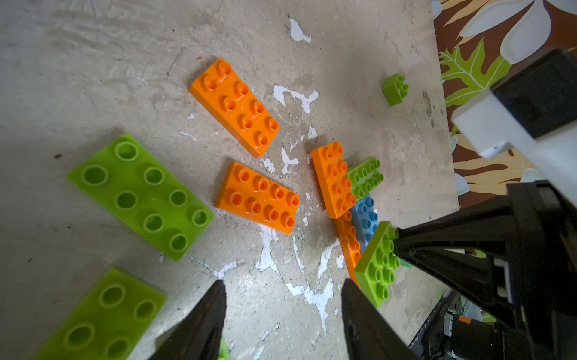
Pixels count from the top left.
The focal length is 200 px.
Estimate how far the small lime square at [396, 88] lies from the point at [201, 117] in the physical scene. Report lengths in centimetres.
28.7 centimetres

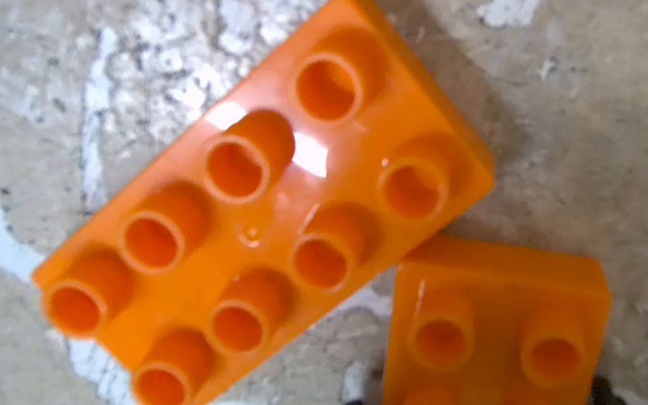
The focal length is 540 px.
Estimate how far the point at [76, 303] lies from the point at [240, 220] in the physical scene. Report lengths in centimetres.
2.8 centimetres

